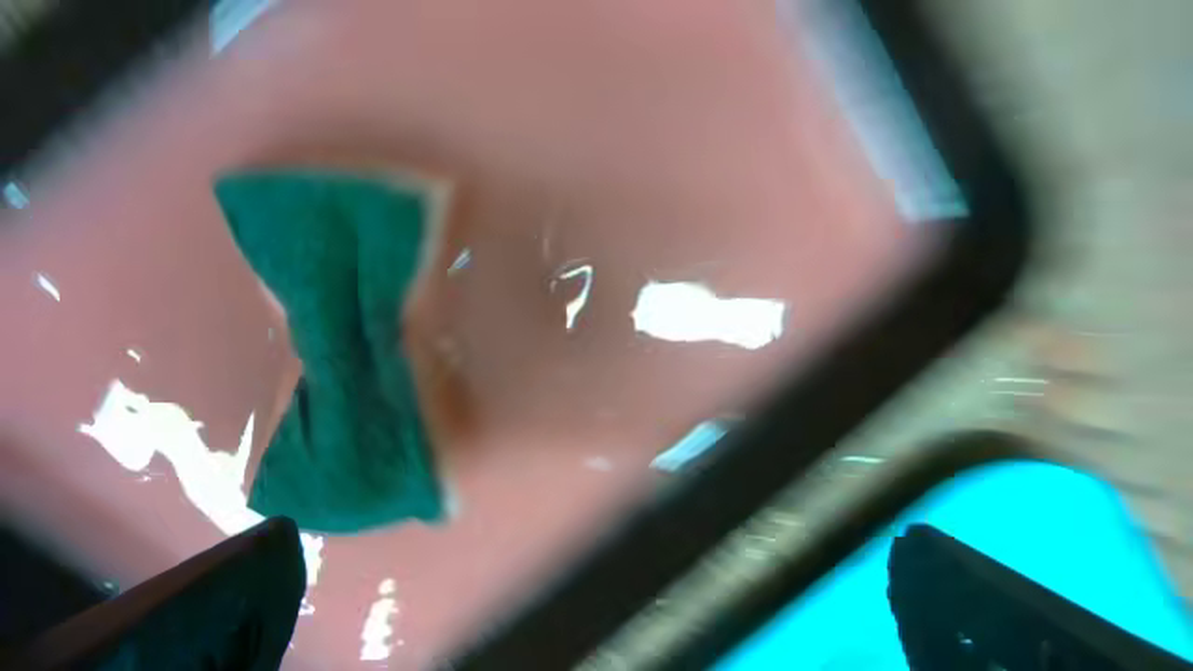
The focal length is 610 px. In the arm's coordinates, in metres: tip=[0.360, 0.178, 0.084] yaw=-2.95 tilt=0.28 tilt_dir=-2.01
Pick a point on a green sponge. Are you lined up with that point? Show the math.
Green sponge: pixel (329, 230)
Spot straight below the gripper: (547, 390)
Offset right in the picture ≈ -0.052 m
Offset up in the picture ≈ 0.047 m
Picture right, in the arm's axes = (cos(yaw), sin(yaw)) = (cos(-2.95), sin(-2.95)) = (-0.982, -0.190)
Picture up, in the arm's axes = (-sin(yaw), cos(yaw)) = (0.190, -0.982)
Move = offset right × picture right + offset up × picture up = -0.052 × (-0.982, -0.190) + 0.047 × (0.190, -0.982) = (0.060, -0.036) m
Target = tip + move = (0.360, 0.178) + (0.060, -0.036) = (0.420, 0.142) m
Length of the move = √(0.060² + (-0.036)²) = 0.070 m
Lined up (within 0.02 m)? 0.070 ≥ 0.02, so no
